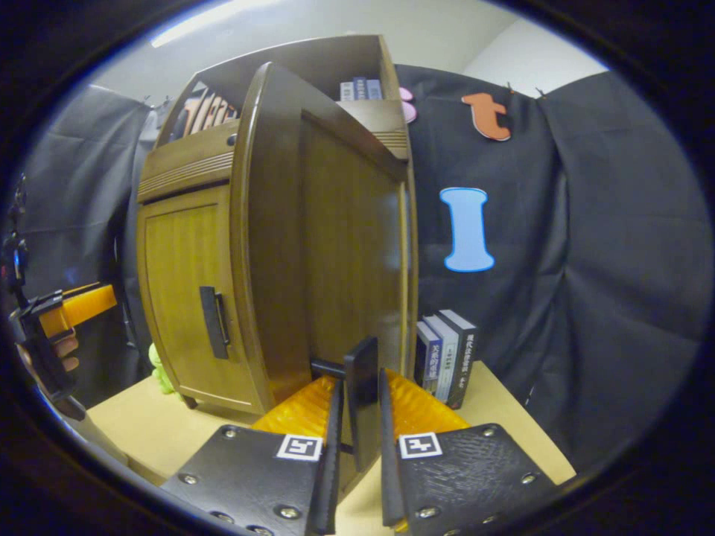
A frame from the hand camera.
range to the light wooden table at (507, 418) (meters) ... 0.358
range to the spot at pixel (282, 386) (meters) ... 0.119
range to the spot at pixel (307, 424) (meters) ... 0.081
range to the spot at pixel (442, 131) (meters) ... 0.648
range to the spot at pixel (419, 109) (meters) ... 0.652
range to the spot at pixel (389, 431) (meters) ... 0.073
